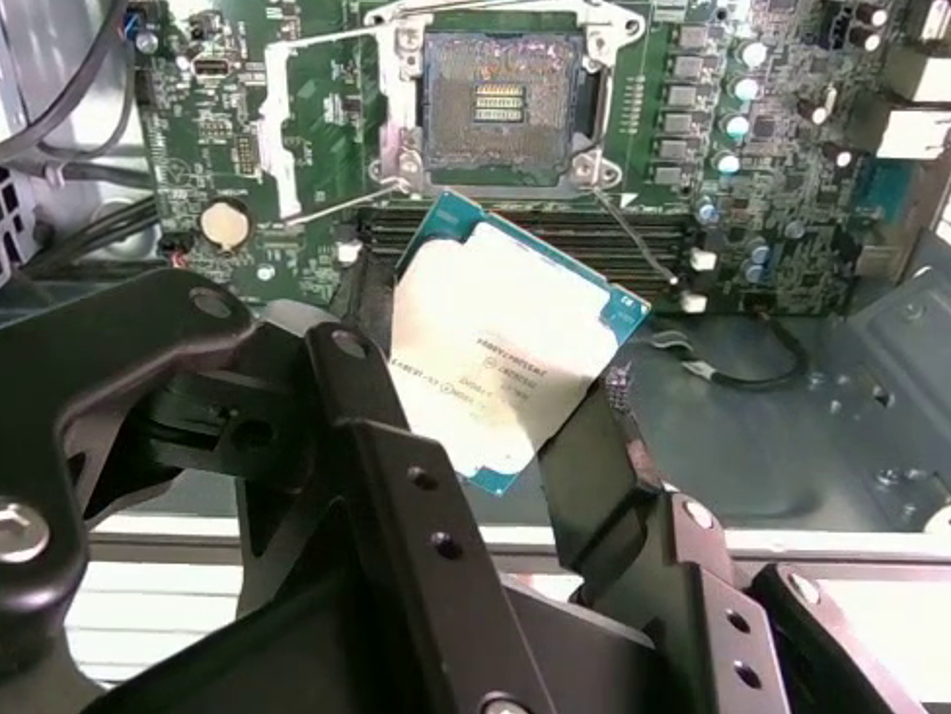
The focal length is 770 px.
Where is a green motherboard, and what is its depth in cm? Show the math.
Location: (681, 90)
Edge pixels: (145, 126), (905, 126)
Span in pixels = 905 - 145 = 760 px
Real span: about 28.6 cm
Distance from the camera = focal length * real span / span in pixels = 770 * 28.6 / 760 = 29.0 cm
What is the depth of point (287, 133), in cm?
30.9
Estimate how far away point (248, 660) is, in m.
0.066
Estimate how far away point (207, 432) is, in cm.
10.6
